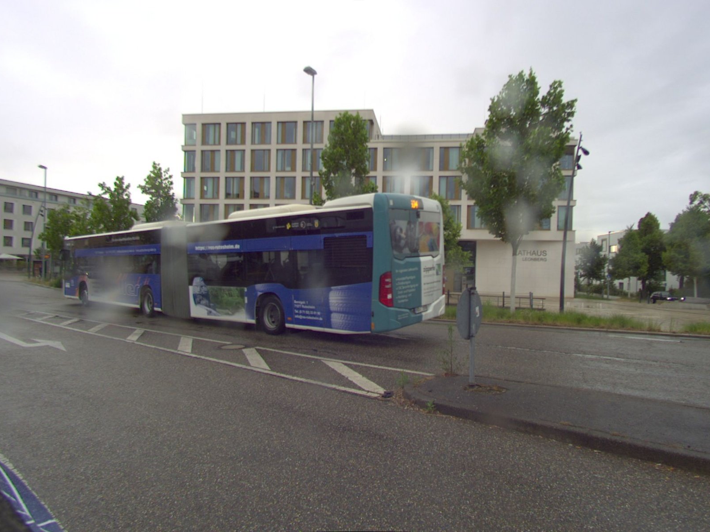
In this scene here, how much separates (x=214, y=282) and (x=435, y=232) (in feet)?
20.5

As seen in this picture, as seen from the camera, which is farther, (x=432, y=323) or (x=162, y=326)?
(x=162, y=326)

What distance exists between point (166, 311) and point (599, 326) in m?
12.3

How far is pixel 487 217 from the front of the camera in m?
15.1

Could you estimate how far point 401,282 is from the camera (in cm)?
810

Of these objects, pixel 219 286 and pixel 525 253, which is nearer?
pixel 219 286

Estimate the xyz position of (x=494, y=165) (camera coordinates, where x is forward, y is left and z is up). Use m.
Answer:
(13.99, -4.44, 3.10)

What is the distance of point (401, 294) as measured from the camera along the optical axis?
26.8 feet

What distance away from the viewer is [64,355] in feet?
26.4

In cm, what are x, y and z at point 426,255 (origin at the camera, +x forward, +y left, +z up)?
(805, -130, 20)

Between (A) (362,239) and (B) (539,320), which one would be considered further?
(B) (539,320)

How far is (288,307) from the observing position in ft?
33.2

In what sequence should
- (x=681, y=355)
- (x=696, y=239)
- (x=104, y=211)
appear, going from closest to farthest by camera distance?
(x=681, y=355), (x=104, y=211), (x=696, y=239)

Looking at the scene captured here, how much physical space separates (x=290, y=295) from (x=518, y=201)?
858 cm

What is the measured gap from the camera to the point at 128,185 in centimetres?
3000

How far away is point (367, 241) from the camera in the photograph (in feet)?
28.8

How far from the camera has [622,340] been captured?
31.9 feet

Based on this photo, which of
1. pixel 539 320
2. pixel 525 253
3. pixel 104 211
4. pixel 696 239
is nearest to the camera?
pixel 539 320

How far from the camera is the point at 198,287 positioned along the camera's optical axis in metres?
12.2

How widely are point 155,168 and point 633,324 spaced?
81.1 feet

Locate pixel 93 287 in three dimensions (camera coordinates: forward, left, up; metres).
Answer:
(17.25, 10.08, -0.83)

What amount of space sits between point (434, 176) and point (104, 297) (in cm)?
4022

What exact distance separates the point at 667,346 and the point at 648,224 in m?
75.2
